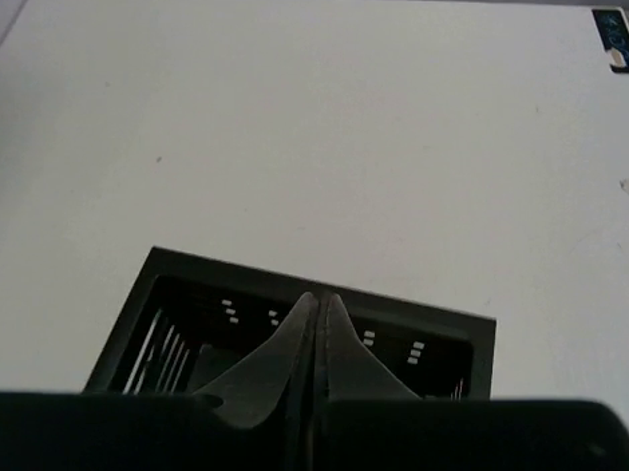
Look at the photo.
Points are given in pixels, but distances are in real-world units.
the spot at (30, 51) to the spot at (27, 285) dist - 29 cm
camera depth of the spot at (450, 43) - 57 cm
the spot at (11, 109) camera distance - 53 cm
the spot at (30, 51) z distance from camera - 58 cm
